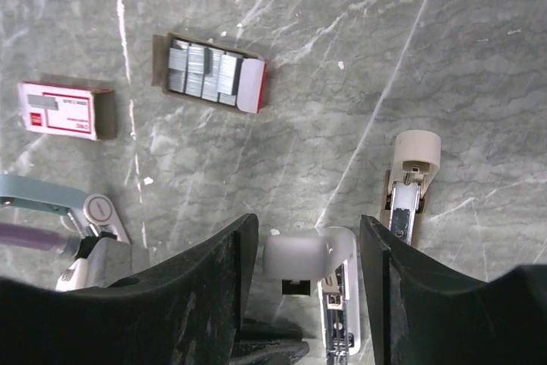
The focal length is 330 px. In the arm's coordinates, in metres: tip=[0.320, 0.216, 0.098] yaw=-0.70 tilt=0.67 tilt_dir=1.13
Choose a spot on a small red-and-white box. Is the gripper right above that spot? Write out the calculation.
Small red-and-white box: at (63, 109)
Where the gripper would land: (308, 222)
Offset right in the picture ≈ -0.208 m
Offset up in the picture ≈ 0.050 m
Picture right, in the arm's axes = (cos(yaw), sin(yaw)) = (cos(-0.70), sin(-0.70)) = (0.765, -0.644)
Picture up, in the arm's axes = (-sin(yaw), cos(yaw)) = (0.644, 0.765)
Move = offset right · picture right + offset up · picture up = -0.208 · (0.765, -0.644) + 0.050 · (0.644, 0.765) = (-0.127, 0.172) m
Goal = tip + move = (0.320, 0.216) + (-0.127, 0.172) = (0.193, 0.388) m
Distance to move = √((-0.127)² + 0.172²) = 0.214 m
Lined up (within 0.02 m)? 0.214 ≥ 0.02, so no
